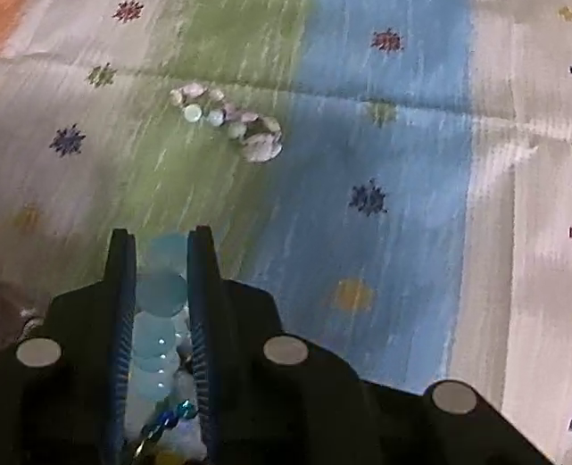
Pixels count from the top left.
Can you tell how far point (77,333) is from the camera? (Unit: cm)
8.7 cm
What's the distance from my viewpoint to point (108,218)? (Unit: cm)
31.0 cm
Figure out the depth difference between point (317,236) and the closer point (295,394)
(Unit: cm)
22.8 cm
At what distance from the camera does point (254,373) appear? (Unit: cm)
8.3 cm
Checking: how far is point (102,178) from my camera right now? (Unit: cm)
32.0 cm
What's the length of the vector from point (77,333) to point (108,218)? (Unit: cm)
23.5 cm
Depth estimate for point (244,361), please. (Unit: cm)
8.5 cm
